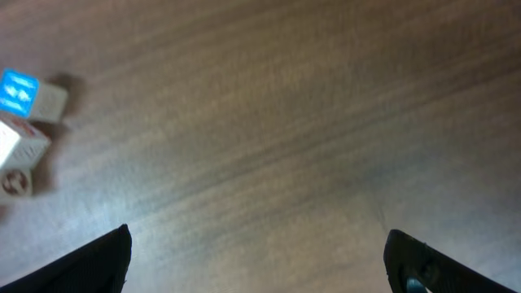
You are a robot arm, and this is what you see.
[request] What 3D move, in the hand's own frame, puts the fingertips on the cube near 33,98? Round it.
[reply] Left 18 centimeters; up 2 centimeters; forward 13 centimeters.
